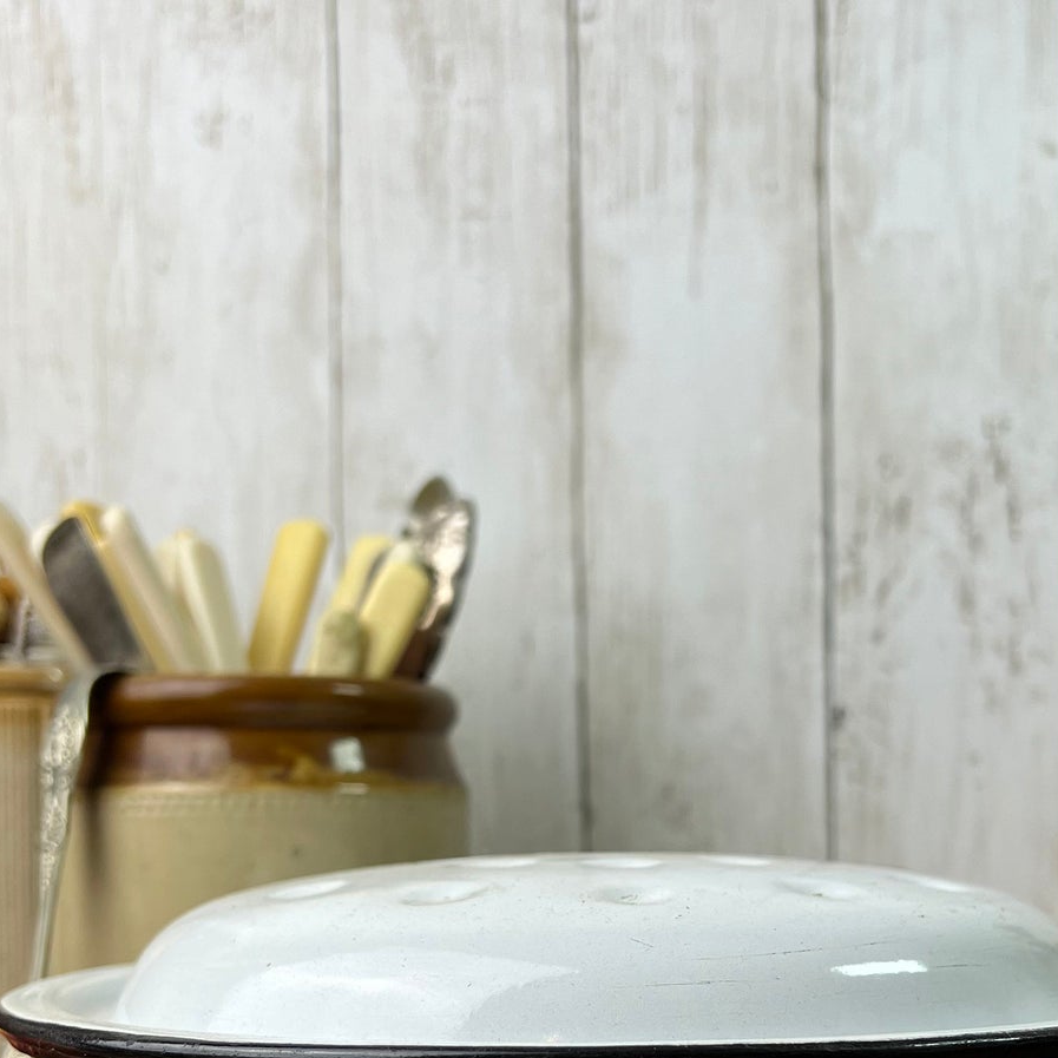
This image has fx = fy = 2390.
Estimate how far from the lens the metal serving spoon at (x=448, y=580) is.
A. 20.1 inches
B. 70.4 inches
C. 46.3 inches
D. 30.5 inches

D. 30.5 inches

Let me know the depth of the cream handled knife at (x=287, y=597).
A. 124.1 inches
B. 30.0 inches
C. 14.7 inches
D. 61.0 inches

B. 30.0 inches

Distance of the brown-topped stoneware jar at (x=242, y=797) from the lens?
A. 44.0 inches
B. 11.6 inches
C. 28.2 inches
D. 18.1 inches

C. 28.2 inches

Checking: how far is the metal serving spoon at (x=448, y=580) from the enamel dish lid at (x=610, y=980)?
A. 7.9 inches
B. 11.2 inches

B. 11.2 inches

